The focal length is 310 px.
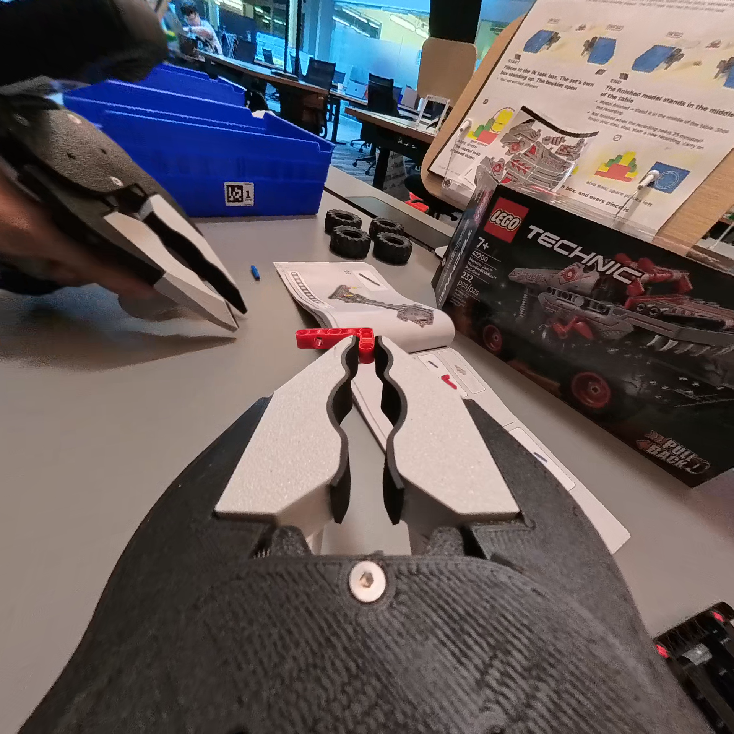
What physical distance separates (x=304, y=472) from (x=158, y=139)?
42.5 cm

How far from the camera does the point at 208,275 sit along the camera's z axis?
0.815 feet

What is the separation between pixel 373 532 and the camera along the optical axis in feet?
0.551

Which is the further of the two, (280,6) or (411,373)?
(280,6)

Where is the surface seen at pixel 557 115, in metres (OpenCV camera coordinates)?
(0.224, -0.295, 0.361)

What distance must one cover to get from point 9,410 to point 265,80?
3.612 m

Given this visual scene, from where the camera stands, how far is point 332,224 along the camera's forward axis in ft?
1.514

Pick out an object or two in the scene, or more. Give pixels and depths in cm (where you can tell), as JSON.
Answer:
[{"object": "card stand", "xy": [595, 98], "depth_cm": 34.3}, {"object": "red L-shaped beam", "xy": [338, 338]}, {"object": "black set box", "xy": [595, 317], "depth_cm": 25.1}, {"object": "open instruction booklet", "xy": [370, 306]}]

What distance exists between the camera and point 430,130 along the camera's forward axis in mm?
1860

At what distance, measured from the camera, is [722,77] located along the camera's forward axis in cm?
29.0

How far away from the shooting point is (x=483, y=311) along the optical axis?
1.037 feet

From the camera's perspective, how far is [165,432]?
18.3cm

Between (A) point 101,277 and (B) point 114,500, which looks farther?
(A) point 101,277

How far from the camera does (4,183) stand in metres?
0.164

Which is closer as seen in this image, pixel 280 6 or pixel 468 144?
pixel 468 144

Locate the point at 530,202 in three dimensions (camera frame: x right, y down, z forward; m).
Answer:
(0.136, -0.137, 0.256)

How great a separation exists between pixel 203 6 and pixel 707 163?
651.5 cm

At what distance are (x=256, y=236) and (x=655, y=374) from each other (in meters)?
0.443
